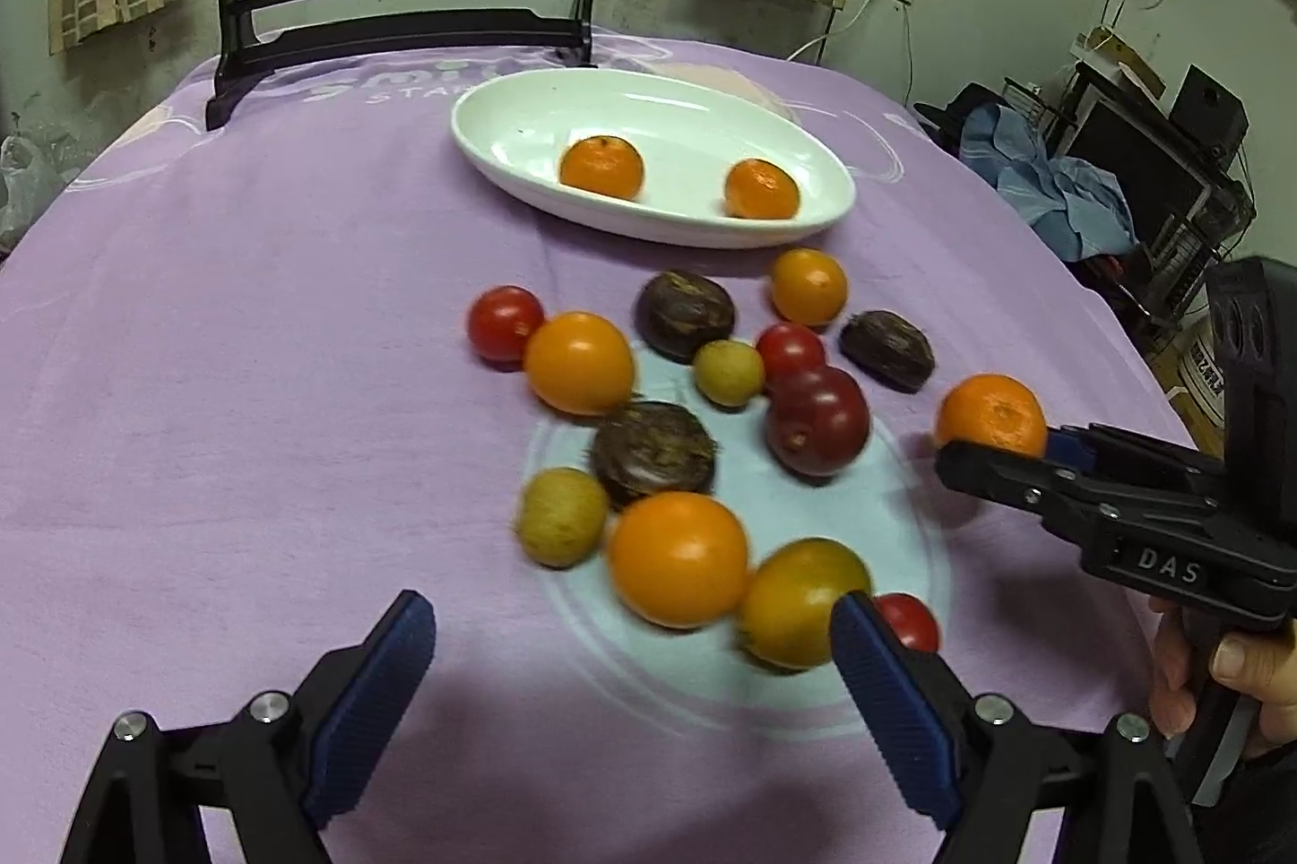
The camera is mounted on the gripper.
[request] Is the width of the orange at <677, 553> over 2.5 cm?
[reply] Yes.
[request] Moving the white plate at <513, 124> toward the orange at <677, 553>: up or down, as seen in the picture?
[reply] down
[request] To be at the white plate at <513, 124>, must the orange at <677, 553> go farther from the camera or closer to it?
[reply] farther
